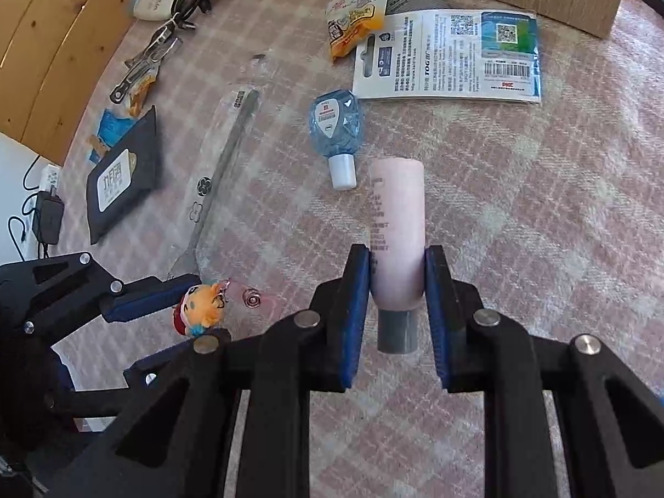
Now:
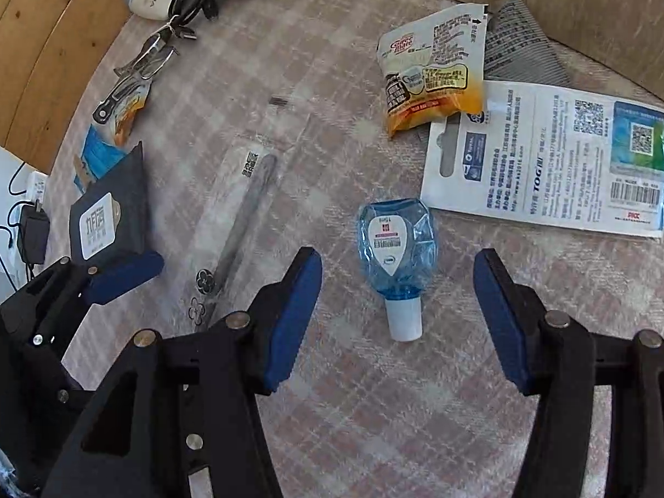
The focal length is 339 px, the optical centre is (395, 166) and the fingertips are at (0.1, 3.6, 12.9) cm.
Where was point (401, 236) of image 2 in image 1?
[336, 110]
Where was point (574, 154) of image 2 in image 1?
[453, 48]
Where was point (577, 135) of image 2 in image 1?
[454, 36]
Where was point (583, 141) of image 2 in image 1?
[458, 39]
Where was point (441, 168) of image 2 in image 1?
[364, 73]
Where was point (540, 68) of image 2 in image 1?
[428, 2]
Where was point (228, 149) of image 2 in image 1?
[223, 95]
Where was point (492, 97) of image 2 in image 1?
[395, 24]
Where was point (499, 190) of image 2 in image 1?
[402, 78]
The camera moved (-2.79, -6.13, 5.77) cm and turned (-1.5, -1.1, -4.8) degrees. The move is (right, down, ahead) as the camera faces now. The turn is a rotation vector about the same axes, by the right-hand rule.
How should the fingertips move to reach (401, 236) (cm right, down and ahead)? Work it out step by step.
Match in image 1: (336, 110)
Lens distortion: small
Corrected for the turn = (336, 110) rotated by (1.5, 1.1, 4.8) degrees = (348, 97)
Shift in y = 97 - 236 = -139 px
Pixels from centre = 97 - 166 = -69 px
Depth = (focal length × move down - pixels from centre × move ahead) / shift = (339 × (-6.13) - (-69) × 5.77) / (-139) = (-2078.07 - (-398.13)) / (-139) = -1679.94 / (-139) = 12.1 cm
Right of the camera = (x - centre x) × depth / focal length = (401 - 395) × 12.1 / 339 = 0.2 cm
Down from the camera = (y - centre y) × depth / focal length = (236 - 166) × 12.1 / 339 = 2.5 cm
Offset = (right, down, depth) - fingertips = (0.2, 2.5, 12.1) - (0.1, 3.6, 12.9) = (0.1, -1.1, -0.8) cm
Would the fingertips close on that exact spot? maybe
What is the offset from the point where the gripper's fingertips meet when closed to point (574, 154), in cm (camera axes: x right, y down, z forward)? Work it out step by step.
Match in image 1: (453, 48)
Lens distortion: large, but it mostly cancels out here
Corrected for the turn = (453, 48) rotated by (1.5, 1.1, 4.8) degrees = (470, 43)
Shift in y = 43 - 154 = -111 px
Pixels from centre = 43 - 166 = -123 px
Depth = (focal length × move down - pixels from centre × move ahead) / shift = (339 × (-6.13) - (-123) × 5.77) / (-111) = (-2078.07 - (-709.71)) / (-111) = -1368.36 / (-111) = 12.3 cm
Right of the camera ≈ 7.2 cm
Down from the camera ≈ -0.5 cm
Offset = (right, down, depth) - fingertips = (7.2, -0.5, 12.3) - (0.1, 3.6, 12.9) = (7.1, -4.1, -0.6) cm
Would the fingertips close on that exact spot? no
